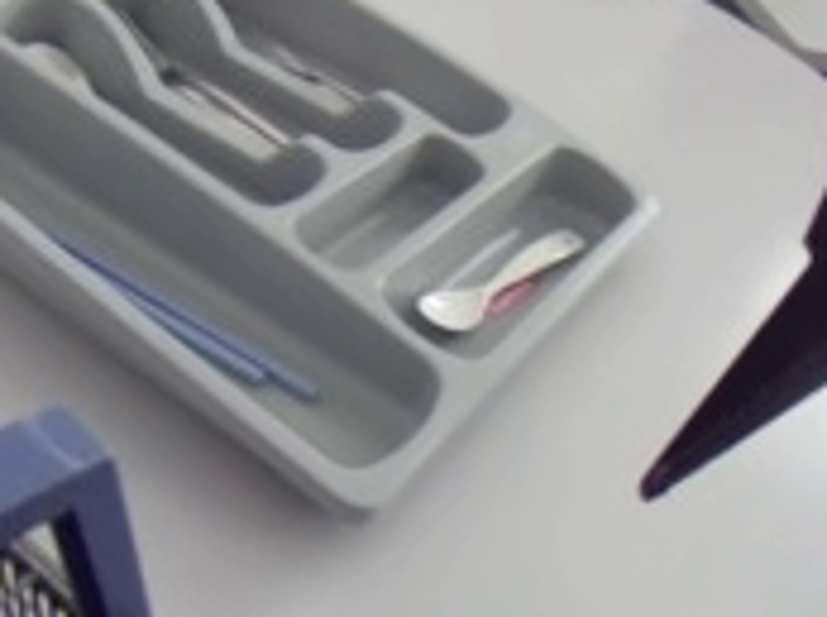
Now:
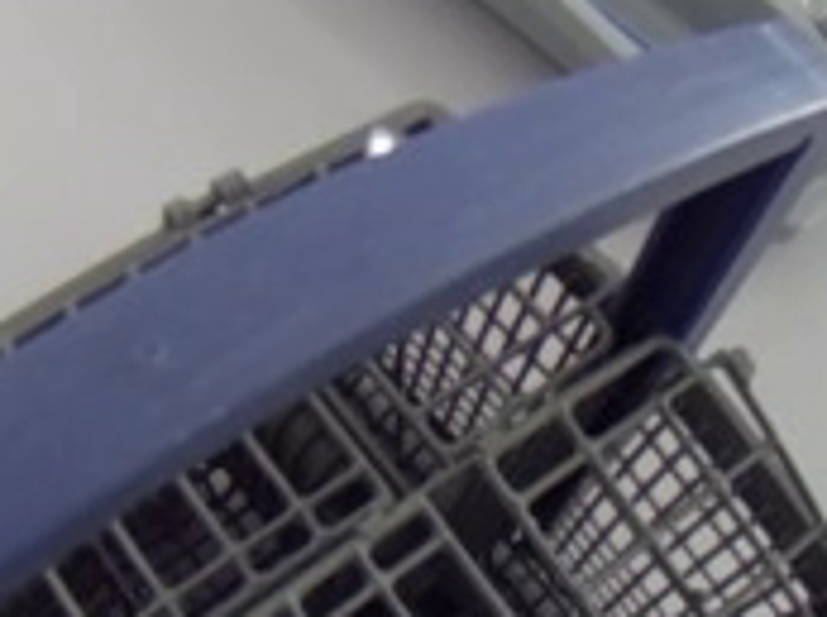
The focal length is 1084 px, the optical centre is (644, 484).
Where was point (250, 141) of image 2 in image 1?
out of view
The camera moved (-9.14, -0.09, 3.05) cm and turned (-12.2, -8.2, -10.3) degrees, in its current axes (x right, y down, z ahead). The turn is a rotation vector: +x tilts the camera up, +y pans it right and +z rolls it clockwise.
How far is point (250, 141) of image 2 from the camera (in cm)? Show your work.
Same point in image 1: out of view, so can't triangulate
Depth ~ 34.5 cm
